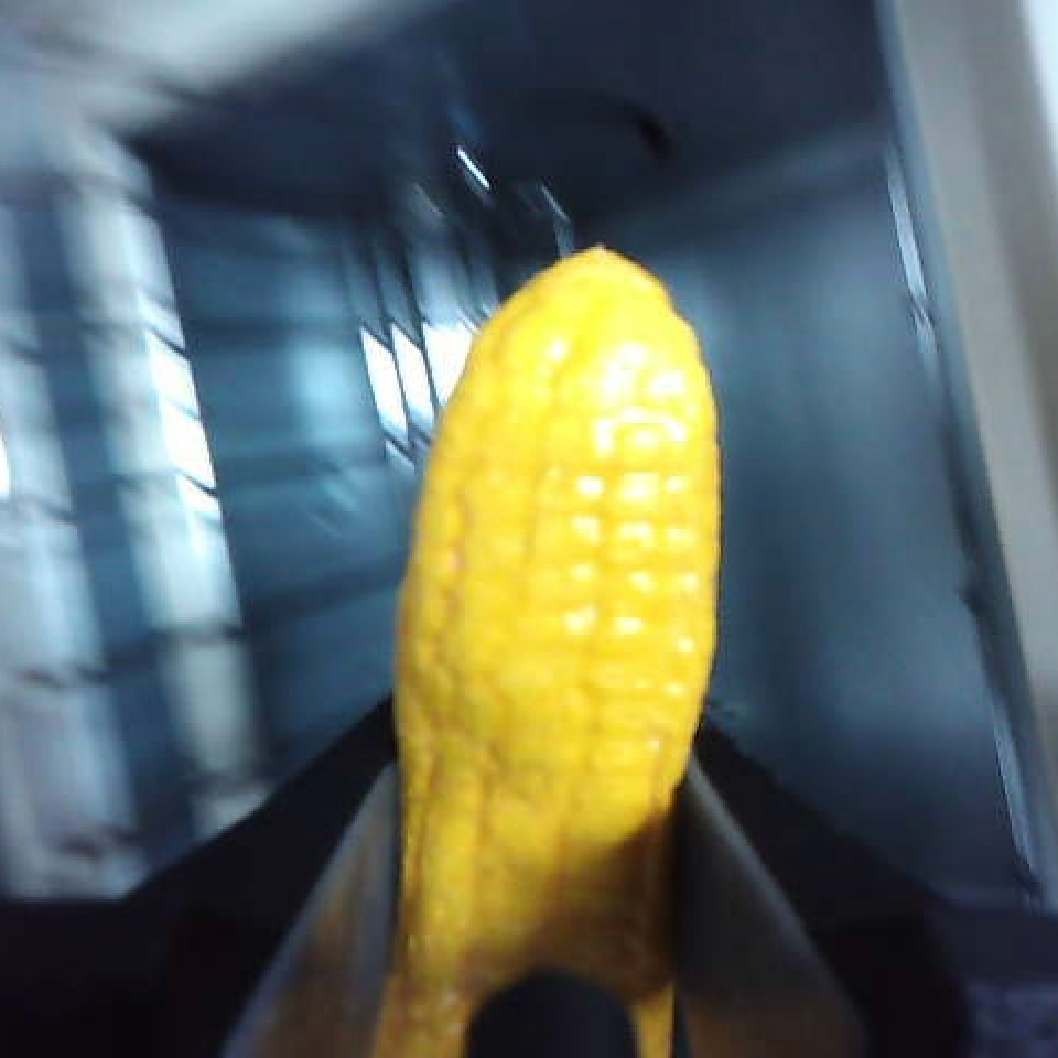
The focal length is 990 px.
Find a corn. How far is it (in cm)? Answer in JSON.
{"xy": [554, 651], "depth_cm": 9.6}
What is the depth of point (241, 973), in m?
0.069
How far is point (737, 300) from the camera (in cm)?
29.5
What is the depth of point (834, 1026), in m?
0.072
